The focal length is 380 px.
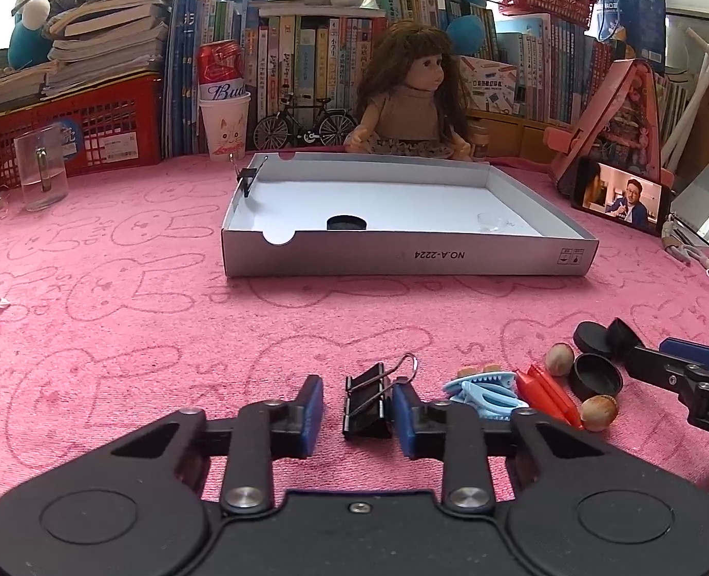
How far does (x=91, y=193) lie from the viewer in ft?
1.38

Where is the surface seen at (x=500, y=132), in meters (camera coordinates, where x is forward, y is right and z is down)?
(0.630, 0.267, -0.288)

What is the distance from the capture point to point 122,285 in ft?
0.80

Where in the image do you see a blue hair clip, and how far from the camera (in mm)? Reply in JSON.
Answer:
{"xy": [485, 394], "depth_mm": 167}

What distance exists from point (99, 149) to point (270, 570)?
0.67 metres

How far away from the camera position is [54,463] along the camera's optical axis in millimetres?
122

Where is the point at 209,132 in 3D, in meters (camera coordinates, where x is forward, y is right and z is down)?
(0.508, -0.216, -0.231)

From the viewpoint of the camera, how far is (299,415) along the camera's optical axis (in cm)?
10.3

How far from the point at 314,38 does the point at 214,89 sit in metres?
0.21

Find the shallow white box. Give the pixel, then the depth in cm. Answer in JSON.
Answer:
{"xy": [403, 261], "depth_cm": 26.7}

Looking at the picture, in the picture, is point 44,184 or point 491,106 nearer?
point 44,184

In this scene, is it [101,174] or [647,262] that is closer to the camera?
[647,262]

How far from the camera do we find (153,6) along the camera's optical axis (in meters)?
0.40

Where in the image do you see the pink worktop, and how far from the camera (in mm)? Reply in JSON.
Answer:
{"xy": [157, 330], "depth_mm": 207}

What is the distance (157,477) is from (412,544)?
48 millimetres

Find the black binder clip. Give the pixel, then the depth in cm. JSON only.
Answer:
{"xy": [368, 400], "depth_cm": 15.5}

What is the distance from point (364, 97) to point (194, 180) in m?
0.28

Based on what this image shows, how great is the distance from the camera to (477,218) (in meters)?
0.38

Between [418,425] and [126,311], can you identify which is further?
[126,311]

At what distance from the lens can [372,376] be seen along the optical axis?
0.17 meters

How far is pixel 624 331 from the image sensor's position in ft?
0.65
